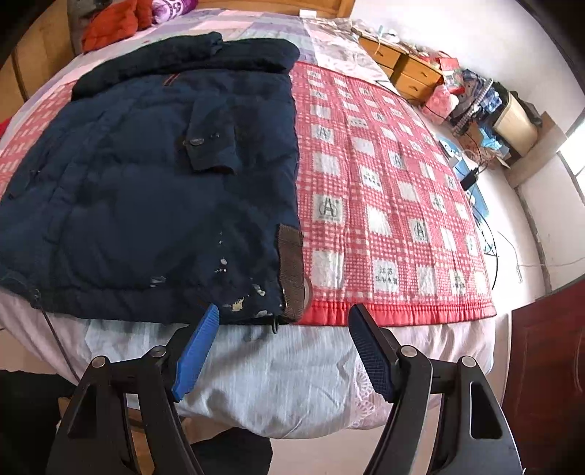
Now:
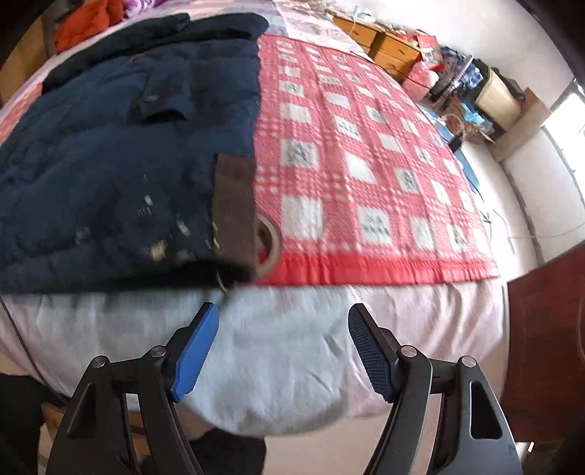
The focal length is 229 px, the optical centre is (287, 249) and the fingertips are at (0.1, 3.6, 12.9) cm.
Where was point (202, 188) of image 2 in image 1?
[270, 258]
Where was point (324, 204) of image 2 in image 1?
[346, 258]
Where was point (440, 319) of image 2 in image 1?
[432, 354]
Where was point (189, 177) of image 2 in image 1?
[258, 247]
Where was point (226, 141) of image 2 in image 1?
[281, 211]
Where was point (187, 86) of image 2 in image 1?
[233, 135]
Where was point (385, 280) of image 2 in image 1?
[389, 322]
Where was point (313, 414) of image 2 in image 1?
[322, 423]
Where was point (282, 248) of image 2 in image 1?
[311, 297]
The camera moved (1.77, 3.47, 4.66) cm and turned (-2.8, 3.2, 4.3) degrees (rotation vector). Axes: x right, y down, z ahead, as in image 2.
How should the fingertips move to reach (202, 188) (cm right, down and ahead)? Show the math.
Match in image 1: (270, 258)
Lens distortion: too large to triangulate
Depth ≈ 13.4 cm
Right of the camera ≈ -5.4 cm
Down from the camera ≈ -3.9 cm
Offset = (right, down, depth) - fingertips = (-5.4, -3.9, 13.4) - (0.1, 3.6, 12.9) = (-5.5, -7.5, 0.5) cm
Would closing now pinch that exact spot? no
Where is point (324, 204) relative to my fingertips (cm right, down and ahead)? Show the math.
Match in image 1: (346, 258)
Lens distortion: small
With the camera's turn undone = (346, 258) rotated by (2.8, -3.2, -4.3) degrees = (333, 243)
Parallax in y = 243 - 204 = 39 px
Pixels from centre = 243 - 249 = -6 px
Depth = (focal length * move down - pixels from centre * move ahead) / parallax = (229 * 3.47 - (-6) * 4.66) / 39 = (794.63 - (-27.96)) / 39 = 822.59 / 39 = 21.1 cm
Right of the camera ≈ 3.5 cm
Down from the camera ≈ -4.3 cm
Offset = (right, down, depth) - fingertips = (3.5, -4.3, 21.1) - (0.1, 3.6, 12.9) = (3.4, -7.9, 8.2) cm
Would closing now pinch that exact spot? no
